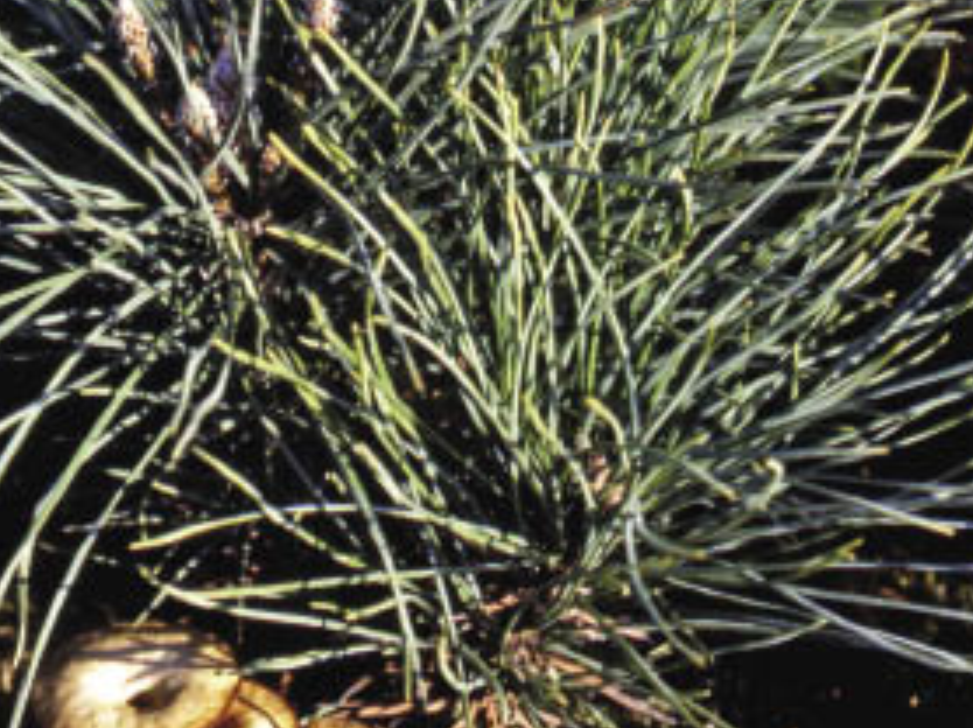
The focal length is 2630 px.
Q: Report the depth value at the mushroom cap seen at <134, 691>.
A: Around 44.6 centimetres.
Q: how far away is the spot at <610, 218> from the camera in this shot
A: Roughly 46.9 centimetres.
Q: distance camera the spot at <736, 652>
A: That's 50.5 centimetres.
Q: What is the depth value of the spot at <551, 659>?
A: Maybe 47.4 centimetres.
